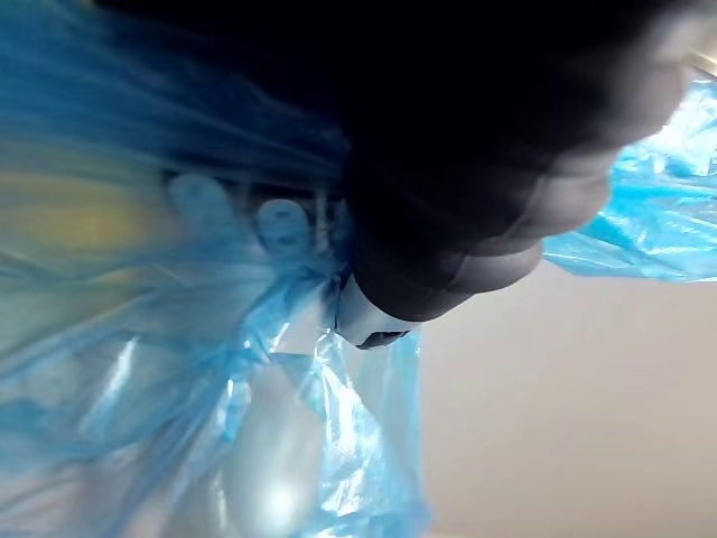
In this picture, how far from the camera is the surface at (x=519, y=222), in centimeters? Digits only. 6.8
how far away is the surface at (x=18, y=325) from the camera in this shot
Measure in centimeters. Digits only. 10.8
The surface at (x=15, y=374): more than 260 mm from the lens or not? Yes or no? no
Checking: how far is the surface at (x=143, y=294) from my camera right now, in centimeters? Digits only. 12.5
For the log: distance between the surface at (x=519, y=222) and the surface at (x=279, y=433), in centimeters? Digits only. 11.6
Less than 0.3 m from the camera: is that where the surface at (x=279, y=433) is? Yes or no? yes
